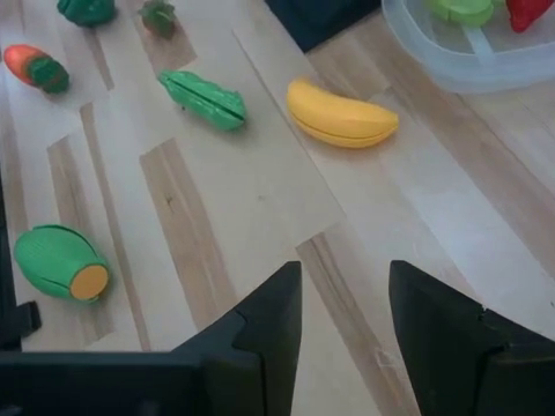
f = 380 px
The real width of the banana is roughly 3.5 cm.
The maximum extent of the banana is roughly 8.3 cm.
